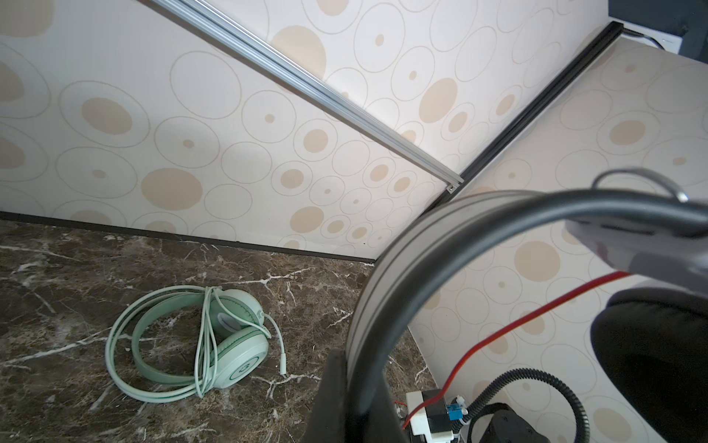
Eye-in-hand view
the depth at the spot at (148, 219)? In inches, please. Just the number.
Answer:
21.2
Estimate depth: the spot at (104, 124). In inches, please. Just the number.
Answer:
15.7
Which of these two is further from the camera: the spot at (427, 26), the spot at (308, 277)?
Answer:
spot at (308, 277)
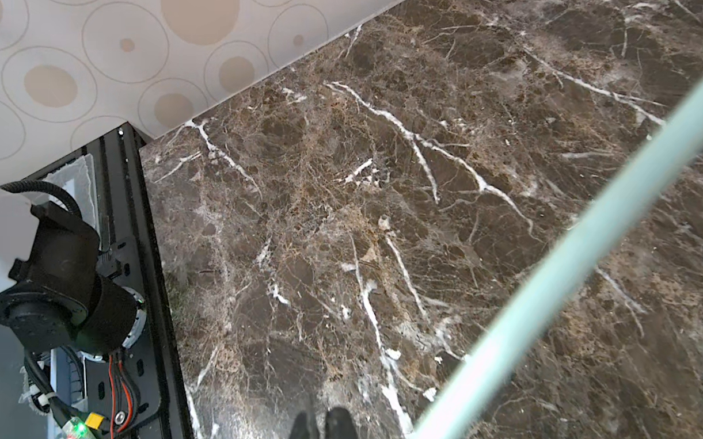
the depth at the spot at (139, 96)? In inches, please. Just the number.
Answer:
21.4
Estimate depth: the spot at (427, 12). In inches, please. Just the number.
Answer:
21.4
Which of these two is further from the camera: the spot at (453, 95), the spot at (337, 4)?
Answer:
spot at (337, 4)
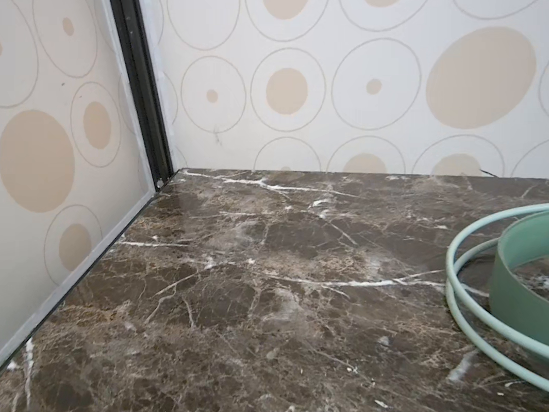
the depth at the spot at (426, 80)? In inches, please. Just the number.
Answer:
18.9
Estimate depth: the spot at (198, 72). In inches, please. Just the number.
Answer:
20.3
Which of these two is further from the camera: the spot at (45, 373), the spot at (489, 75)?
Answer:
spot at (489, 75)
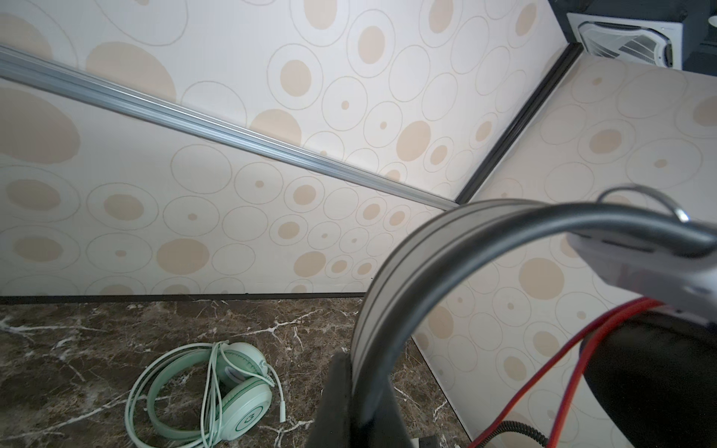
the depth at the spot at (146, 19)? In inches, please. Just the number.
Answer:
13.7
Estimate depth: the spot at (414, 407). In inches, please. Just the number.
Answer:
27.4
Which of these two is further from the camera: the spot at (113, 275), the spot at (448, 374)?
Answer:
spot at (448, 374)
